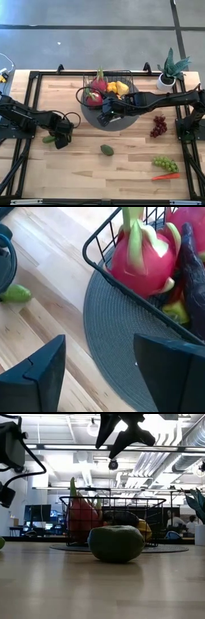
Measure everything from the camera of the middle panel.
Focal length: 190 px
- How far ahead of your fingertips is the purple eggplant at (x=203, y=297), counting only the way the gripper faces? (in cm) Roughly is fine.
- approx. 11 cm
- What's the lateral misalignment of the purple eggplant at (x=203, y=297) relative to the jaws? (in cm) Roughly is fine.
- right: 13 cm
